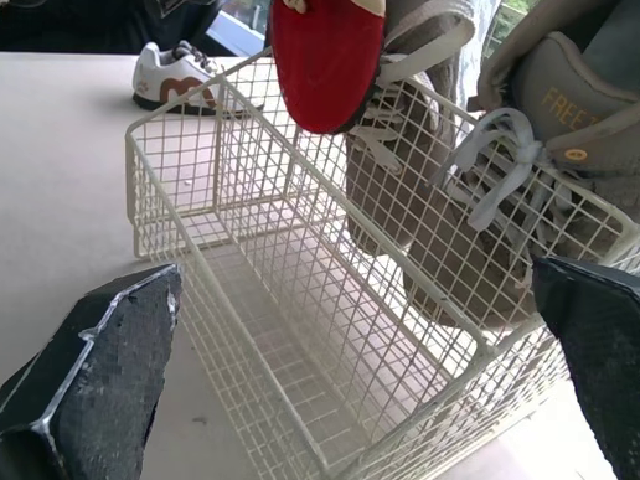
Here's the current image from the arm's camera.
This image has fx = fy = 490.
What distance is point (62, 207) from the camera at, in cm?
40.6

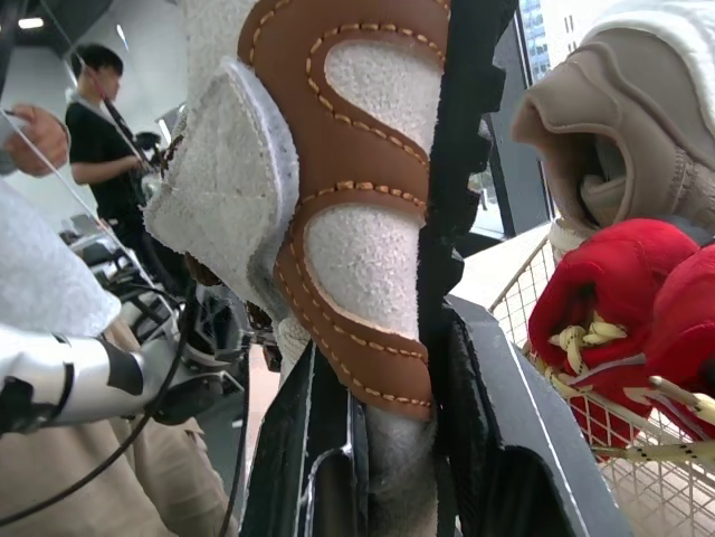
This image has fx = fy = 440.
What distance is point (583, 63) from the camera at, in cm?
23.8

